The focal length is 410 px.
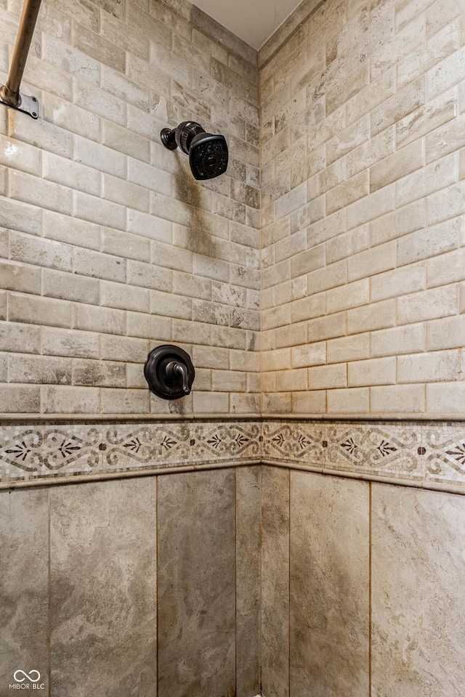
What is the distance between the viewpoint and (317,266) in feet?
4.78

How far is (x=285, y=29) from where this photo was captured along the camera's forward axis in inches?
64.2

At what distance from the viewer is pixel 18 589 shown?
1.08 m

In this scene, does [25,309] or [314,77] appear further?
[314,77]

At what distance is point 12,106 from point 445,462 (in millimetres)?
1513

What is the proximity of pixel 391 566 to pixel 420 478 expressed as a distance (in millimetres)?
281

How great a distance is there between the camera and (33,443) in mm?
1119

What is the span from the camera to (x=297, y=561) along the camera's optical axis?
4.75 feet

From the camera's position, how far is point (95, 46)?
1.30 meters

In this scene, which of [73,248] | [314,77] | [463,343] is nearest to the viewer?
[463,343]

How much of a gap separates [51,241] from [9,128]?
320mm

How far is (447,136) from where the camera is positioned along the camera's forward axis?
1.10 meters

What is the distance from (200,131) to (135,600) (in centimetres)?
153

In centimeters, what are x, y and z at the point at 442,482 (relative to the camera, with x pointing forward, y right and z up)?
(106, 55, -35)

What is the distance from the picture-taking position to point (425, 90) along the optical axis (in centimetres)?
115

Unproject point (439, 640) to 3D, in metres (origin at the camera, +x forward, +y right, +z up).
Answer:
(1.05, 0.53, -0.75)

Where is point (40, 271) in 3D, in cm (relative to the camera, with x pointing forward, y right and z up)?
(116, -55, 22)

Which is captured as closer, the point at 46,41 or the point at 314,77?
the point at 46,41

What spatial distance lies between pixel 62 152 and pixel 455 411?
1325mm

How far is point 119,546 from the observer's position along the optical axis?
1.26 metres

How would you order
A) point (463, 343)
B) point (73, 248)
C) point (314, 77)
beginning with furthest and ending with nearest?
point (314, 77) → point (73, 248) → point (463, 343)

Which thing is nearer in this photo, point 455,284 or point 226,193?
point 455,284

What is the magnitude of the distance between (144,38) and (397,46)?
2.77ft
